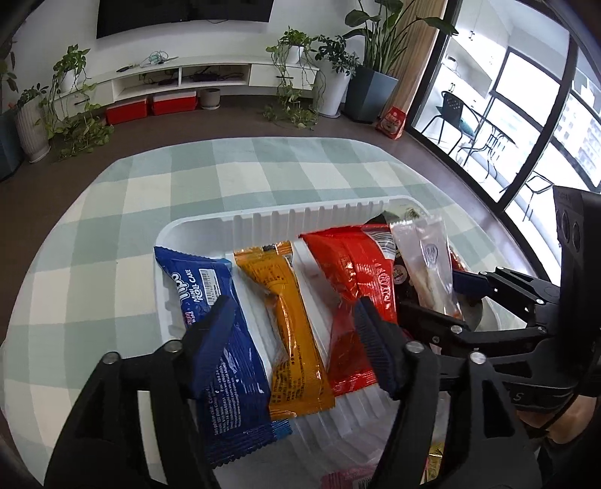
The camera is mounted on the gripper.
Is the camera more than 220 millimetres away from the orange packet at <293, 331>? (yes/no) Answer: no
i need the depth for the point at <405, 143>
Measure in mm. Digits only. Answer: 1900
How far away does the blue roll cake packet at <243, 365> sit from the point where this was shot? Measure in mm. Digits only. Answer: 115
The red packet at <349, 286> — depth? Measure in mm. Digits only. Answer: 142
In this image, which is closer: the point at <430, 263> or the white ribbed tray at <263, 222>? Answer: point at <430, 263>
Does the point at <149, 87> lie farther from the camera than the point at <225, 251>? (yes/no) Answer: yes
